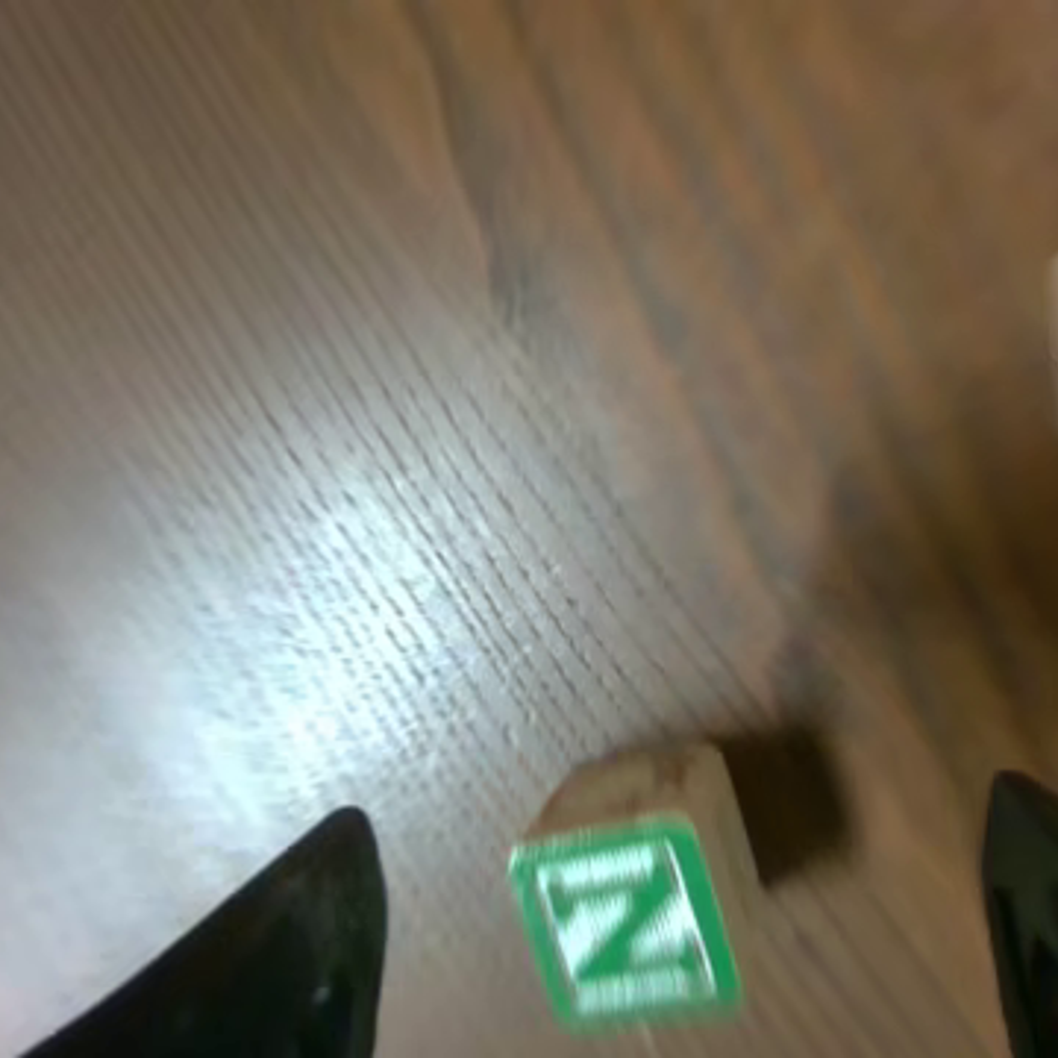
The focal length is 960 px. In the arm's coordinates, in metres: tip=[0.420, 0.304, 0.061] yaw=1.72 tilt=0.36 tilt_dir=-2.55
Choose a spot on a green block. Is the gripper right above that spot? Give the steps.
Green block: pixel (615, 894)
Spot straight below the gripper: (721, 689)
Offset right in the image ~ -0.012 m
Offset up in the image ~ -0.024 m
Image right, in the arm's axes = (cos(yaw), sin(yaw)) = (cos(1.72), sin(1.72)) = (-0.149, 0.989)
Image up, in the arm's axes = (-sin(yaw), cos(yaw)) = (-0.989, -0.149)
Move = offset right * image right + offset up * image up = -0.012 * (-0.149, 0.989) + (-0.024) * (-0.989, -0.149) = (0.026, -0.008) m
New position = tip + move = (0.420, 0.304) + (0.026, -0.008) = (0.446, 0.296) m
Length of the move = sqrt(0.026**2 + (-0.008)**2) = 0.027 m
Lined up (within 0.02 m)? 0.027 >= 0.02, so no
